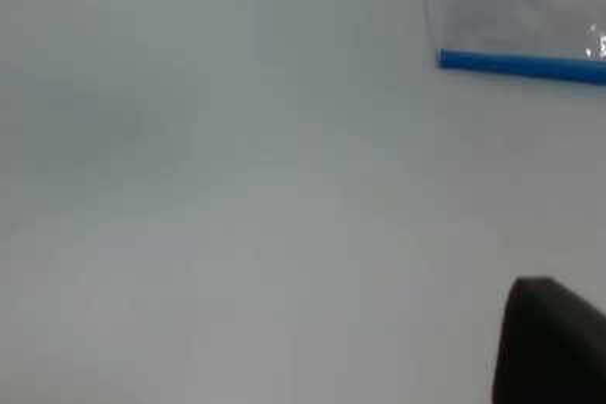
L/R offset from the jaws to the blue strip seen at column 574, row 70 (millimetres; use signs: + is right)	+164
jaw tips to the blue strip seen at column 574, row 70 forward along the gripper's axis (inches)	12
